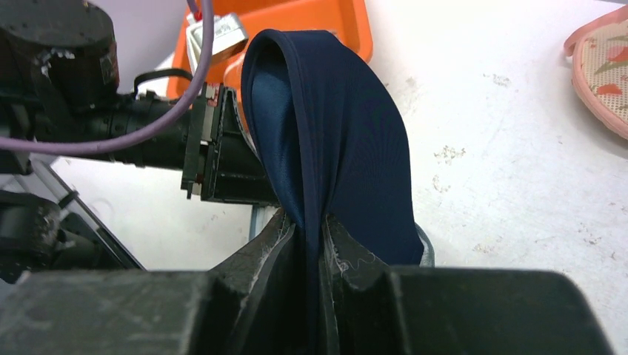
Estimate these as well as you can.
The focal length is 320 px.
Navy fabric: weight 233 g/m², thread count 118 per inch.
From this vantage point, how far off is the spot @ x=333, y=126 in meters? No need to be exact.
0.12

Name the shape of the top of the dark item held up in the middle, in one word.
Rounded

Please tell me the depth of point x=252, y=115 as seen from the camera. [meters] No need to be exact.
0.12

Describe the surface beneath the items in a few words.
A white, scuffed tabletop

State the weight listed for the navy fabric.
The navy fabric's listed weight is 233 g/m².

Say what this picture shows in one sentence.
A black gripper holds a piece of dark navy fabric over a white, marked surface, with black robotic parts, a purple cable and an orange tray behind it and a patterned pinkish item at the right.

